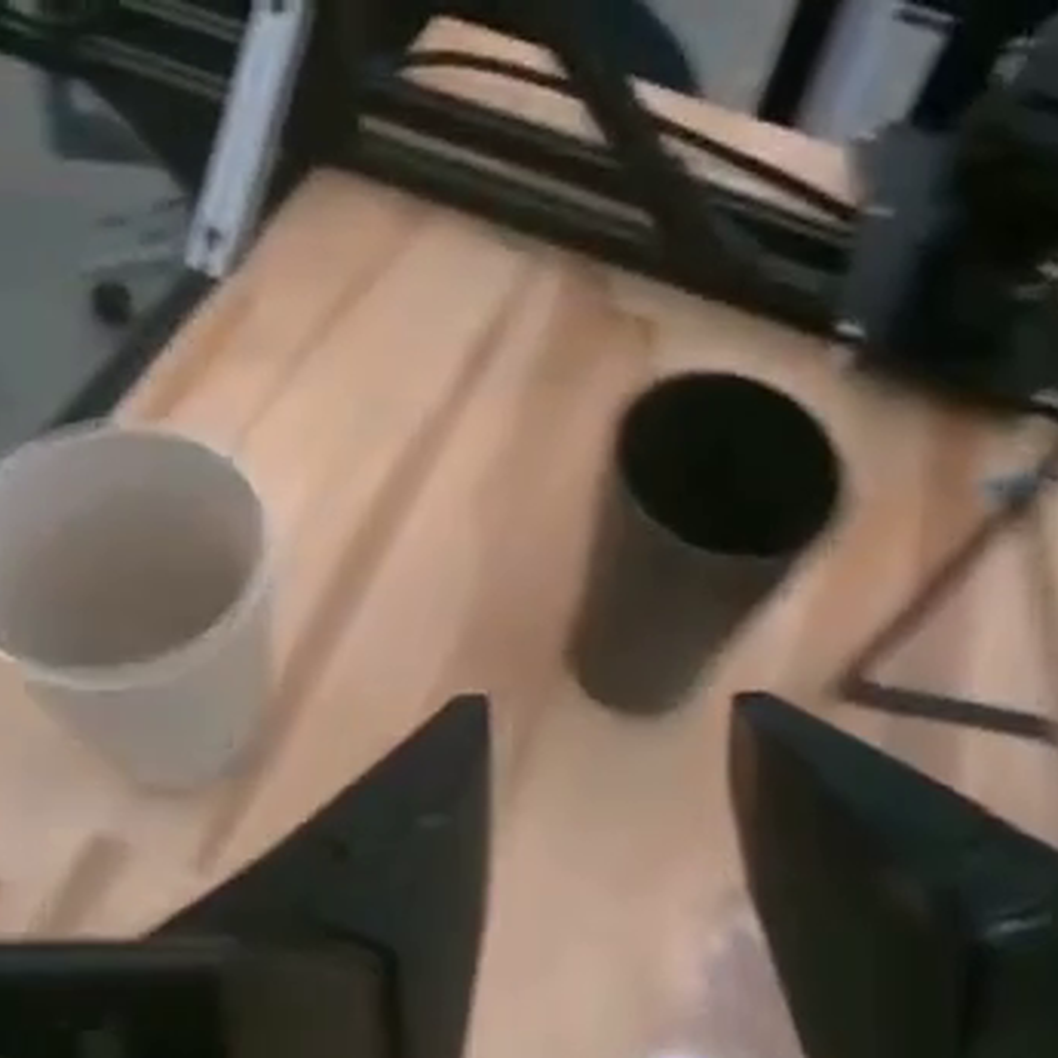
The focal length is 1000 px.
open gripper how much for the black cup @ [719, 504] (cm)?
5.9 cm.
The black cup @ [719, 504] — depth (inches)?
13.5 in.
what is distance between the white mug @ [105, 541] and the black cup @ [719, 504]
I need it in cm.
20.4 cm.
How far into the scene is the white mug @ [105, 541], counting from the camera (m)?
0.321 m.
